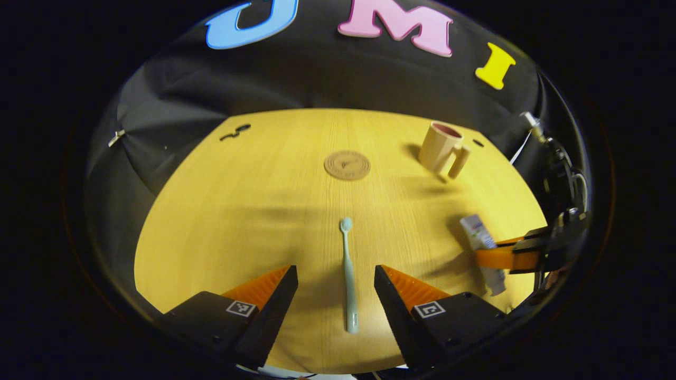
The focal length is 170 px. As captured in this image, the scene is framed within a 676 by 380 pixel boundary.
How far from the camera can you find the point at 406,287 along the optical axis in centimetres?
10.0

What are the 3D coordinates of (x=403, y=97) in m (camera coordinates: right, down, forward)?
(0.234, -0.383, 0.470)

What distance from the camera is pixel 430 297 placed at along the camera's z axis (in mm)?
80

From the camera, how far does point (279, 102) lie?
47.5cm

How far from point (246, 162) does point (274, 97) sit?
1.045ft

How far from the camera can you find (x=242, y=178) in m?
0.293

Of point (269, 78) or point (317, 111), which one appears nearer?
point (269, 78)

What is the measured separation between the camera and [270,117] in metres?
0.499

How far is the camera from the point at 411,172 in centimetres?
32.4

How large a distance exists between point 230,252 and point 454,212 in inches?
14.62

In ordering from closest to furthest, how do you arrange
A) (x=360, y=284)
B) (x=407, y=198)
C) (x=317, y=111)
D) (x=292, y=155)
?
(x=360, y=284), (x=407, y=198), (x=292, y=155), (x=317, y=111)

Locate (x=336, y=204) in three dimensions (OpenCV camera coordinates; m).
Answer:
(0.000, 0.018, 0.262)

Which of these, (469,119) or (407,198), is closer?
(407,198)

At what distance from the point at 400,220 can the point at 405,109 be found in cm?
50.7

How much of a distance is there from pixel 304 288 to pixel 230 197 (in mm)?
211

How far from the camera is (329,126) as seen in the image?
0.456m

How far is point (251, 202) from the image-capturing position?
10.00 inches

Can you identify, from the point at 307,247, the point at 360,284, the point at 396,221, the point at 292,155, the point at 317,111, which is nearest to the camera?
the point at 360,284

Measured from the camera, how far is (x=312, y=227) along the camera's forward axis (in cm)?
23.1

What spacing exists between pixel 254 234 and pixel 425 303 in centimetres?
22.4

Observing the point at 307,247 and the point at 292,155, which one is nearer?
the point at 307,247

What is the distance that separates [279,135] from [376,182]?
296mm

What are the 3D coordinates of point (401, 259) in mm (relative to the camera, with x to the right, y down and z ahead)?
(86, 99, 199)
